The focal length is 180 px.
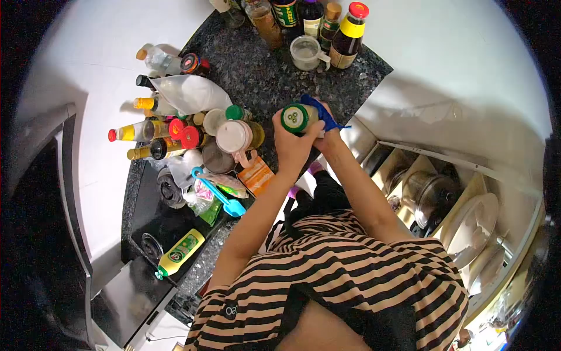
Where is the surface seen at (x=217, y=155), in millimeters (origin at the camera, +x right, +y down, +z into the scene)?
(-208, -75, 546)

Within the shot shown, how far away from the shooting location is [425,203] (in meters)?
0.49

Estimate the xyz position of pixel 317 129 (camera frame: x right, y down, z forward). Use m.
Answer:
(0.076, -0.105, 0.370)

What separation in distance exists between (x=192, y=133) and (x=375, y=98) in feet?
4.33

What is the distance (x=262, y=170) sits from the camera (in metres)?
0.55

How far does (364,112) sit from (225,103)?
1.10 metres

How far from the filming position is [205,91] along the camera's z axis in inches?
15.66

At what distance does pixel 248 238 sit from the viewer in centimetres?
31.6

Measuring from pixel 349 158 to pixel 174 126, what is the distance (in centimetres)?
51.0

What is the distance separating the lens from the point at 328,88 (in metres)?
0.47

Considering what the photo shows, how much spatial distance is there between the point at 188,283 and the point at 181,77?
3.290 feet

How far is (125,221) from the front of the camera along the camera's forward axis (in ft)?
2.47

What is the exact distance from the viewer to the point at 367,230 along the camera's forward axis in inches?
14.53

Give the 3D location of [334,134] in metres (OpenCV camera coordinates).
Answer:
(0.125, -0.106, 0.408)

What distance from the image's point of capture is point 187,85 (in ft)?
1.25

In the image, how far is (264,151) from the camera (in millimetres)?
546

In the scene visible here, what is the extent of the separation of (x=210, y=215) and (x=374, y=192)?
0.53 m

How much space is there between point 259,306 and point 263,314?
1.6cm
